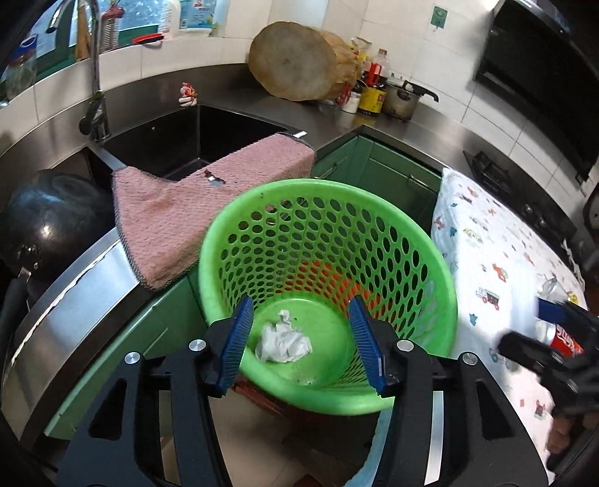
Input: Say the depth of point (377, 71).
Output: 654 millimetres.
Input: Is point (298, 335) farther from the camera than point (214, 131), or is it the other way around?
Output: Point (214, 131).
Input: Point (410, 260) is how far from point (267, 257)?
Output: 201 millimetres.
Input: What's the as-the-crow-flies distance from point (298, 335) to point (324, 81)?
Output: 695 millimetres.
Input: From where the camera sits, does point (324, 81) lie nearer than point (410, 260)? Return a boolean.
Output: False
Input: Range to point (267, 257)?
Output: 337 millimetres.
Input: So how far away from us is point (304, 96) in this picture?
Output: 660 millimetres.
